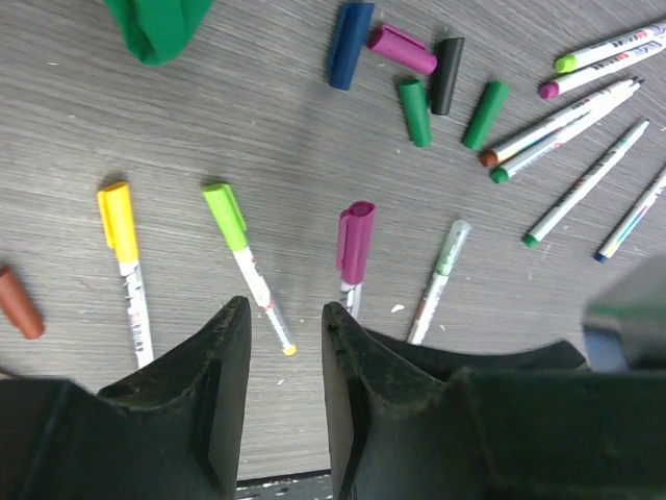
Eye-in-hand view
What's the range from the camera to the point at (x=99, y=298)? No need to be exact.

24cm

Looking at this photo, what's the depth of the point at (x=267, y=364)? No need to be exact.

32cm

Determine whether the point at (x=88, y=30) or the point at (x=323, y=230) is closer to the camera.

The point at (x=88, y=30)

depth check: the point at (x=300, y=134) beyond the point at (x=47, y=172)? Reply YES or NO.

YES

